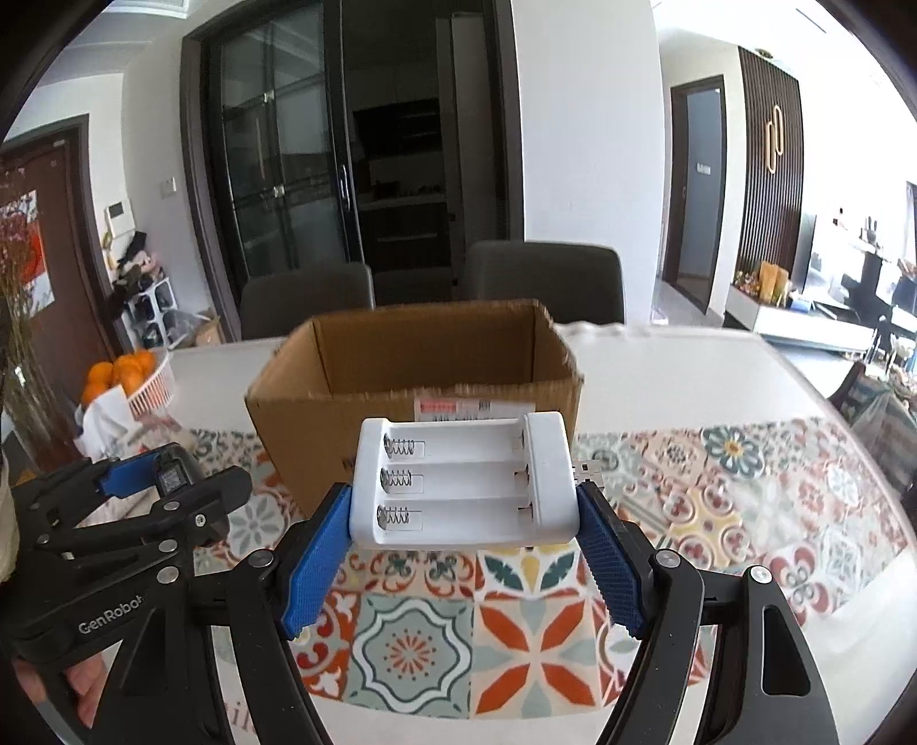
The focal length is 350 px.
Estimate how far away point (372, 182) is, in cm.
297.6
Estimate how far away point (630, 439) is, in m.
0.385
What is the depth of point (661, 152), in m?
1.032
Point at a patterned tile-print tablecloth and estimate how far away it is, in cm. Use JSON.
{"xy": [532, 630], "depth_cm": 22.4}
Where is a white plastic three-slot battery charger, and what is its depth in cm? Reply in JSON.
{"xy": [464, 478], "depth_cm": 12.2}
